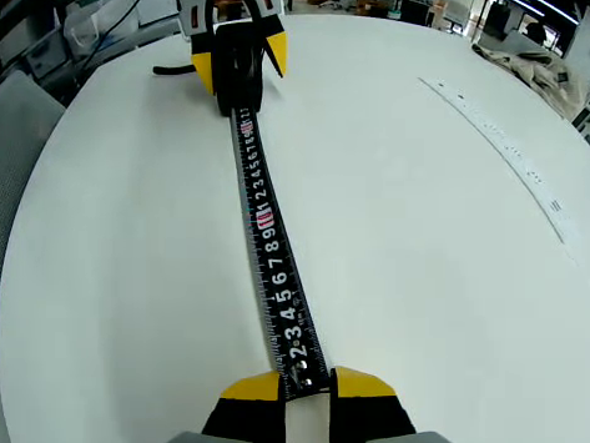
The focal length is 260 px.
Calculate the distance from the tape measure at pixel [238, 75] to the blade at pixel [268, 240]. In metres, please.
0.156

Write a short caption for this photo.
A black measuring tape with white numbers is stretched across a white table between two yellow-and-black grippers.

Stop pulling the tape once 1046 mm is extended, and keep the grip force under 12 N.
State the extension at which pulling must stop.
1046 mm

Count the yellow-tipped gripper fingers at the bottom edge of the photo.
There are two yellow-tipped fingers at the bottom edge.

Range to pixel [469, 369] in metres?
0.115

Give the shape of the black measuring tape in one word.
Rectangular

